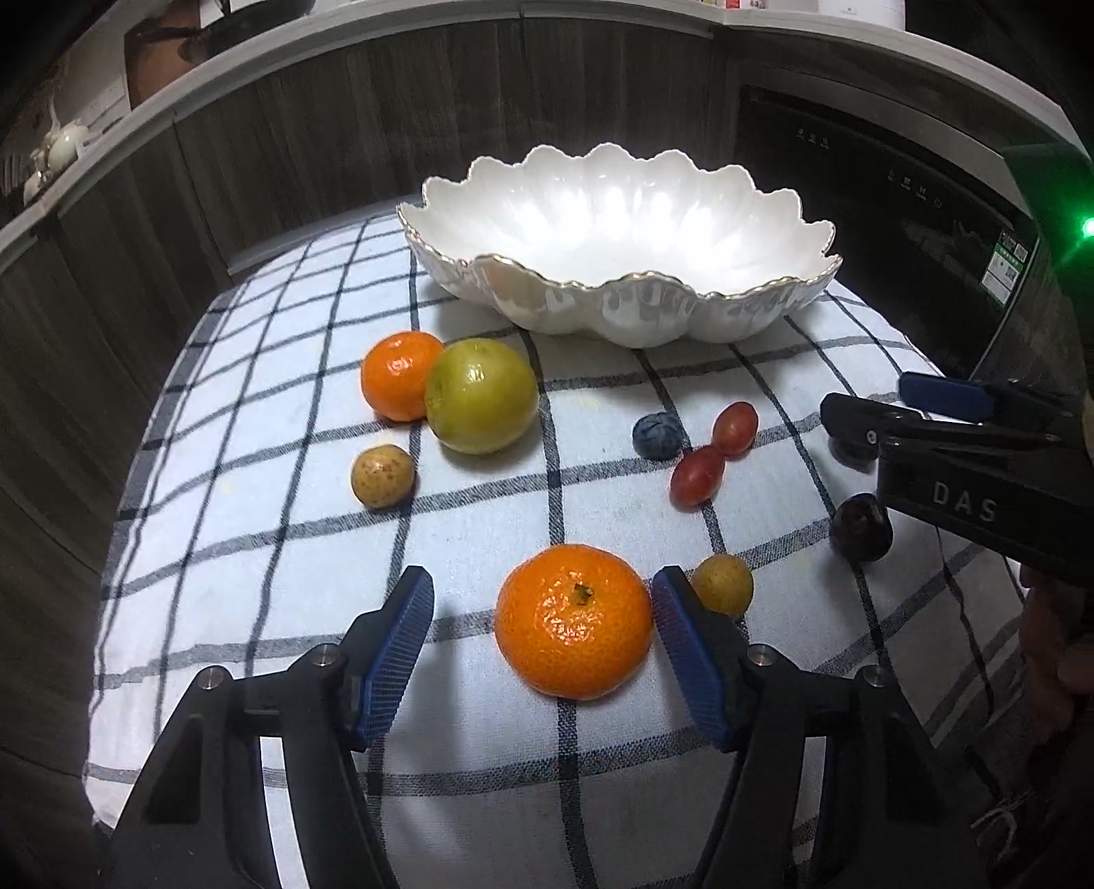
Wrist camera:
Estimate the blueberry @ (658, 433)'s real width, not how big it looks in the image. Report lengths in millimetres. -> I'd say 22 millimetres.
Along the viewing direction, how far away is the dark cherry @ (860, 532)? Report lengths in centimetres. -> I'd estimate 12.7 centimetres.
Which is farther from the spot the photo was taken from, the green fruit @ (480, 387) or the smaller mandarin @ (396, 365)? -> The smaller mandarin, I'd say.
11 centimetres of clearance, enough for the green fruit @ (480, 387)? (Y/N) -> Y
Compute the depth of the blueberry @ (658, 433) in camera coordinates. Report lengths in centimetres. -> The camera is 16.9 centimetres from the blueberry @ (658, 433).
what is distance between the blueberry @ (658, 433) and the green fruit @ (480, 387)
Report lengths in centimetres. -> The distance is about 7.5 centimetres.
